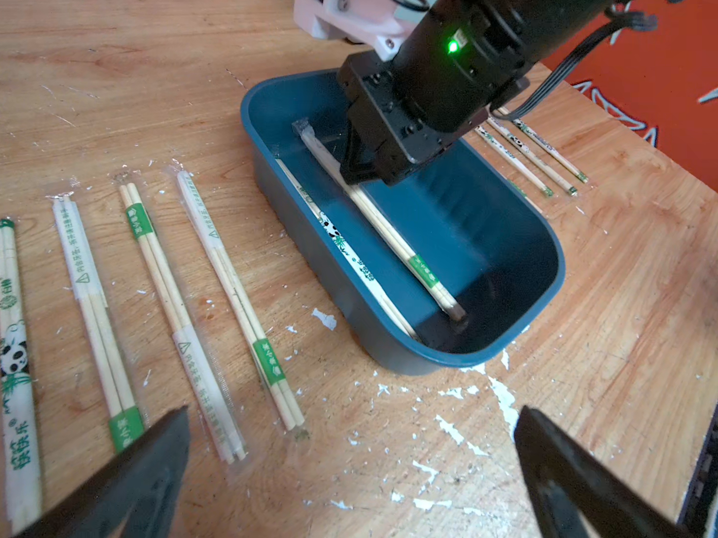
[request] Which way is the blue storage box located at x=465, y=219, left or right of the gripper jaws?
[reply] Right
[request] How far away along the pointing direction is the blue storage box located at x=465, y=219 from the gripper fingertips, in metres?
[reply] 0.208 m
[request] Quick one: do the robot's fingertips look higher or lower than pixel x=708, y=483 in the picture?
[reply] Higher
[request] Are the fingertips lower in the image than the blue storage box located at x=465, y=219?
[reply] Yes
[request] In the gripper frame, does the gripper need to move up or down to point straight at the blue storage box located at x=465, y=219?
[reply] Down
